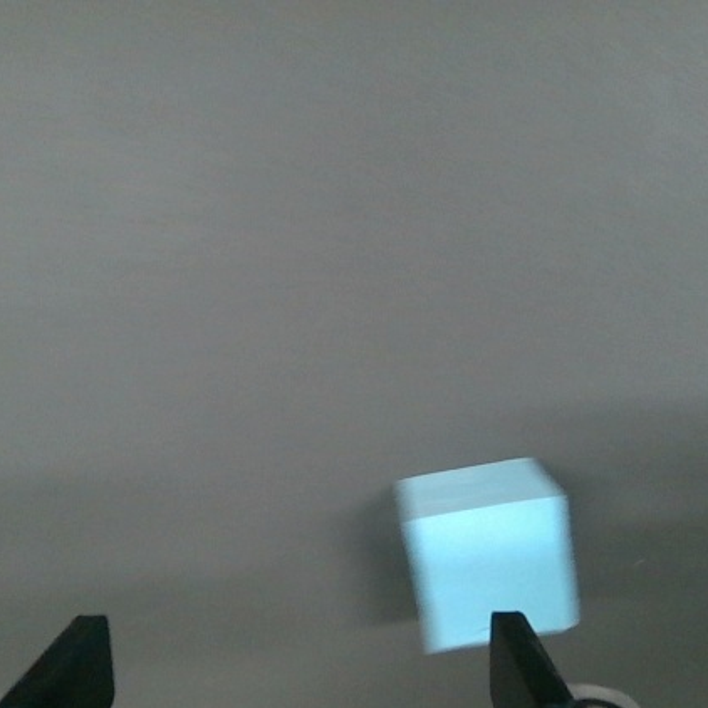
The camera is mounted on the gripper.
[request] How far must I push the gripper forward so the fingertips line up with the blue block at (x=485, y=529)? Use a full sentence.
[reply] The approach-axis offset between the TCP and the blue block at (x=485, y=529) is 10.1 cm.
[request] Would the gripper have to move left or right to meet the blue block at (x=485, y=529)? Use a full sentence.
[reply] To grasp the blue block at (x=485, y=529), the jaws have to slide right.
